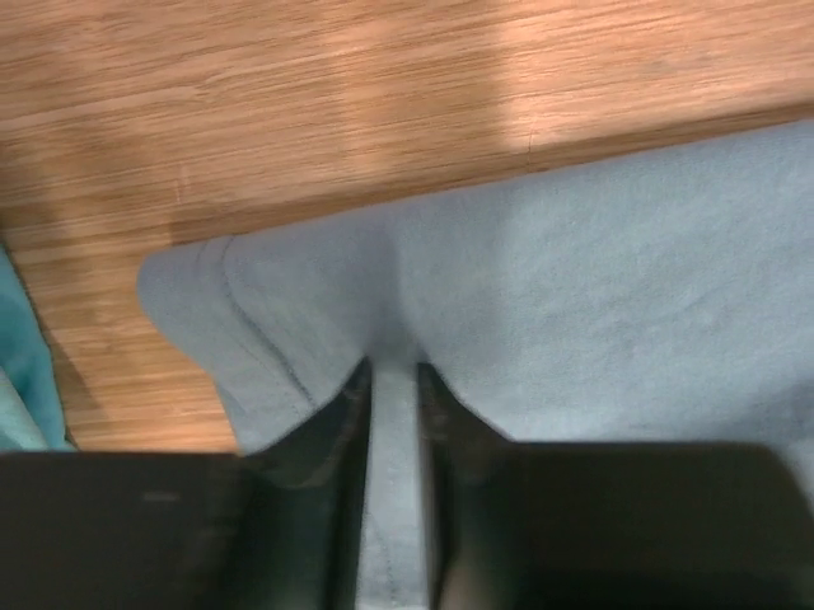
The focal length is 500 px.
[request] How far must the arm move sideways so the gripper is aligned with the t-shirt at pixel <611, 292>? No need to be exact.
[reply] Right 6 cm.
